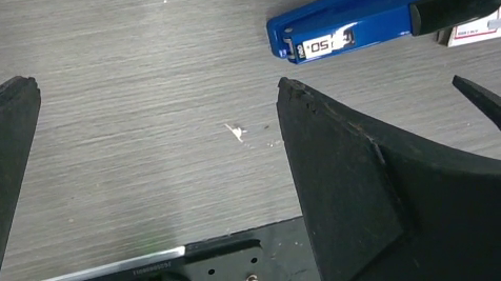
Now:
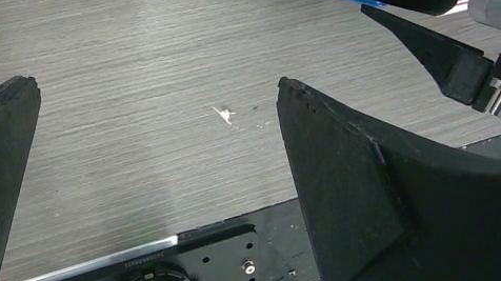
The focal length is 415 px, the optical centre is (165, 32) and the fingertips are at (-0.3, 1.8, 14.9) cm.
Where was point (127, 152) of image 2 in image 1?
[142, 163]
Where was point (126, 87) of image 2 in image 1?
[144, 102]
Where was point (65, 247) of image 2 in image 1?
[77, 252]
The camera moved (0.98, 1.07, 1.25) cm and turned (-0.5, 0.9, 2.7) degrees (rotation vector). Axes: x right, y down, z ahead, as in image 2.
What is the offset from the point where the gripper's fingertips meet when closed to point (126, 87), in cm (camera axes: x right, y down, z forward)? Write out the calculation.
Same point in image 1: (144, 102)
Lens distortion: small
With the camera's turn undone = (144, 102) rotated by (0.5, -0.9, -2.7) degrees = (141, 99)
Parallax in x = 141 − 126 = 15 px
Pixels from centre = 141 − 165 = -24 px
Depth = (focal length × move right − pixels from centre × move ahead) / parallax = (415 × 0.98 − (-24) × 1.25) / 15 = (406.7 − (-30)) / 15 = 436.7 / 15 = 29.1 cm
Right of the camera = (x − centre x) × depth / focal length = (126 − 165) × 29.1 / 415 = -2.7 cm
Down from the camera = (y − centre y) × depth / focal length = (87 − 32) × 29.1 / 415 = 3.9 cm
From the fingertips = (right, down, depth) − fingertips = (-2.7, 3.9, 29.1) − (-0.3, 1.8, 14.9) = (-2.4, 2.1, 14.2) cm
If I closed now, would that point be between the fingertips? no
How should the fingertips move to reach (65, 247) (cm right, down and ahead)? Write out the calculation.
Same point in image 1: (77, 252)
Lens distortion: small
With the camera's turn undone = (77, 252) rotated by (0.5, -0.9, -2.7) degrees = (81, 252)
Parallax in x = 81 − 65 = 16 px
Pixels from centre = 81 − 165 = -84 px
Depth = (focal length × move right − pixels from centre × move ahead) / parallax = (415 × 0.98 − (-84) × 1.25) / 16 = (406.7 − (-105)) / 16 = 511.7 / 16 = 32.0 cm
Right of the camera ≈ -7.8 cm
Down from the camera ≈ 16.8 cm
From the fingertips = (right, down, depth) − fingertips = (-7.8, 16.8, 32.0) − (-0.3, 1.8, 14.9) = (-7.5, 15.0, 17.1) cm
If I closed now, would that point be between the fingertips? no
